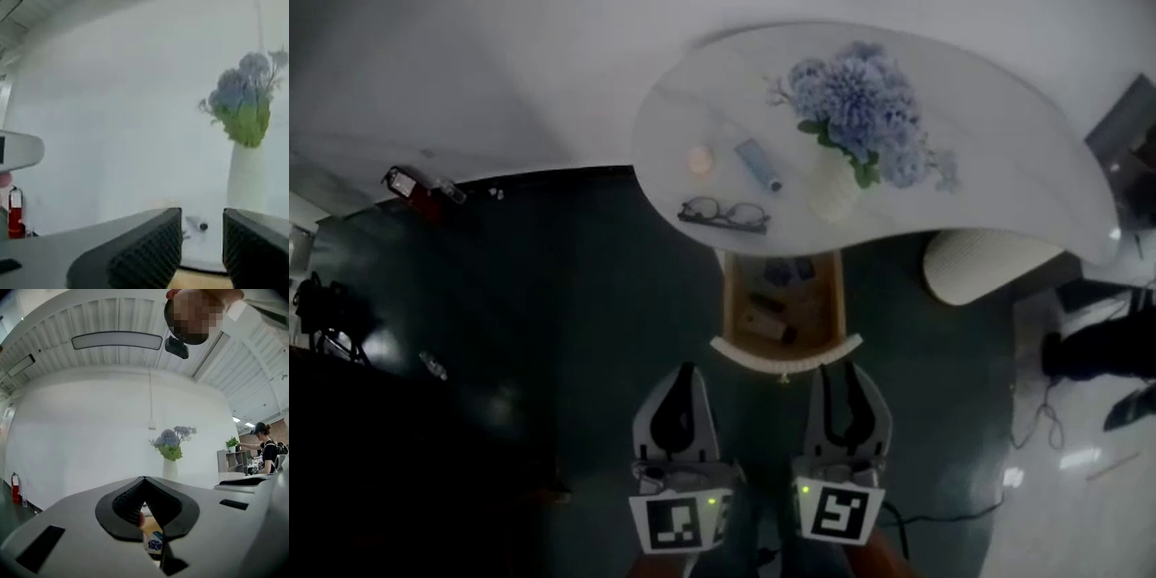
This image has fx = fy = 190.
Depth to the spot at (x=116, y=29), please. 140 centimeters
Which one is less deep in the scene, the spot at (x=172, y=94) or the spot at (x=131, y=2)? the spot at (x=172, y=94)
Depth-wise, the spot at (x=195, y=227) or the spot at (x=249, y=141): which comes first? the spot at (x=249, y=141)
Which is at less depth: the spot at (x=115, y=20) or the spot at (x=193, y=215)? the spot at (x=193, y=215)
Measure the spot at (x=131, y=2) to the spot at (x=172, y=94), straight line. 100 centimeters
